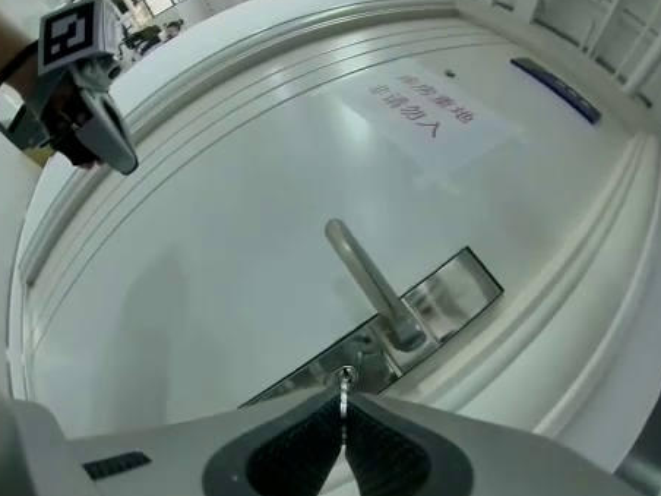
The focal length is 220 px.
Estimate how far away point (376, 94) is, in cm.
34.7
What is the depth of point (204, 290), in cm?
26.5
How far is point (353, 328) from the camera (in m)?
0.238
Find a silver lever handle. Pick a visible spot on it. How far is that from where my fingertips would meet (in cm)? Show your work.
Where the fingertips would meet: at (339, 384), depth ≈ 10.7 cm
Silver lever handle: at (404, 331), depth ≈ 16.9 cm
Ahead = object depth - fingertip depth = 16.9 - 10.7 = 6.2 cm
Right of the fingertips ≈ 4.8 cm
Down from the fingertips ≈ -1.3 cm
Distance = sqrt(ahead^2 + right^2 + down^2) = sqrt(6.2^2 + 4.8^2 + (-1.3)^2) = 7.9 cm
